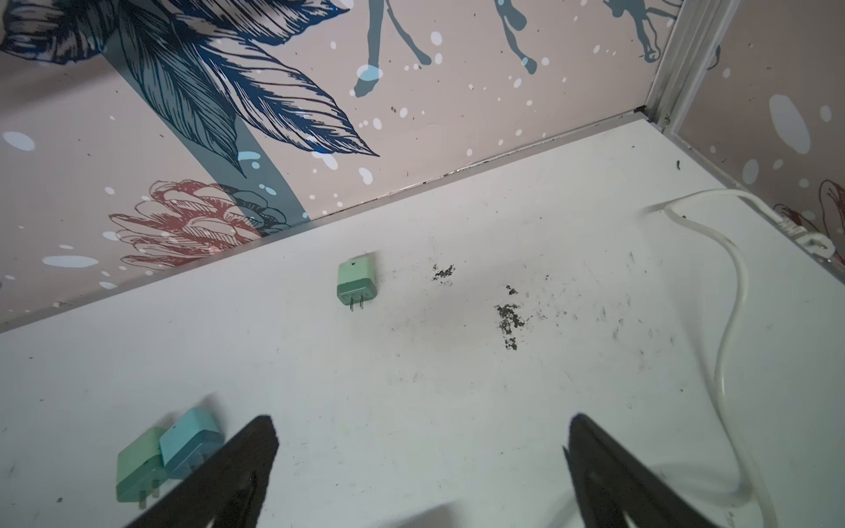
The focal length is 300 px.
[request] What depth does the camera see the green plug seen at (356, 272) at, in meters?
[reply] ~0.352m
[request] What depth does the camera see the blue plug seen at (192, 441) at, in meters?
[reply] ~0.284m
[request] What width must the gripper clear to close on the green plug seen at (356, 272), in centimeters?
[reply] ~4.5cm
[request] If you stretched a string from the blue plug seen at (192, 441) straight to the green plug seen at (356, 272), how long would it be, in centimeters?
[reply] ~21.8cm
